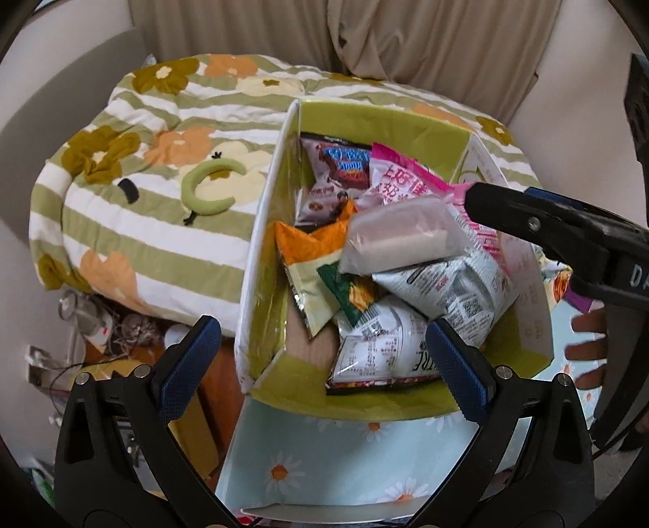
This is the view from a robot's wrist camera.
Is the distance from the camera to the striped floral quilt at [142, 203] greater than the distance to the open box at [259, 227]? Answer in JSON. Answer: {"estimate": true}
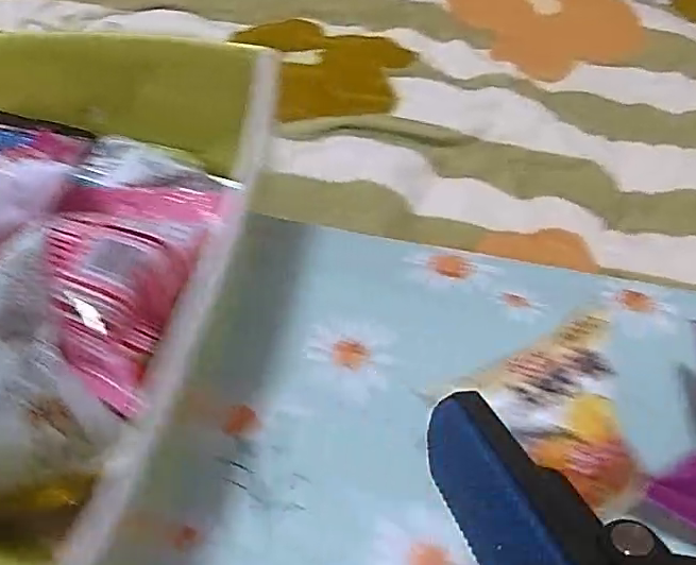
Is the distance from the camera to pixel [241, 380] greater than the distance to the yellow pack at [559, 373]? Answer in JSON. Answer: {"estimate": true}
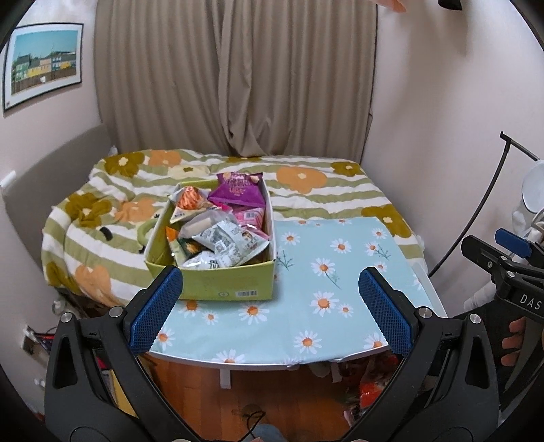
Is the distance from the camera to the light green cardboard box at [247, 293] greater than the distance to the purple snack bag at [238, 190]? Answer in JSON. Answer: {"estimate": false}
